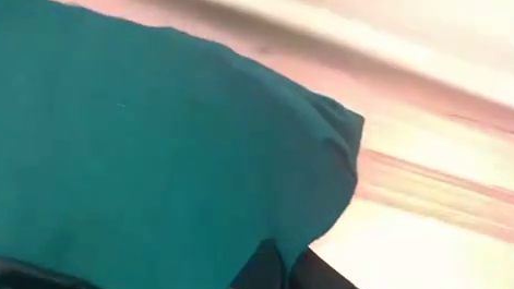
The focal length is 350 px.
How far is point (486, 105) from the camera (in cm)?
15.9
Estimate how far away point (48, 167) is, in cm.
15.9
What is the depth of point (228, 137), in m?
0.145
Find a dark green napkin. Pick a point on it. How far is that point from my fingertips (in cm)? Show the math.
Where the fingertips would meet: at (281, 255), depth ≈ 10.9 cm
Dark green napkin: at (115, 153), depth ≈ 15.7 cm
Ahead = object depth − fingertip depth = 15.7 − 10.9 = 4.8 cm
Right of the fingertips ≈ -7.0 cm
Down from the fingertips ≈ -3.8 cm
Straight-line distance = √(ahead² + right² + down²) = √(4.8² + (-7.0)² + (-3.8)²) = 9.3 cm
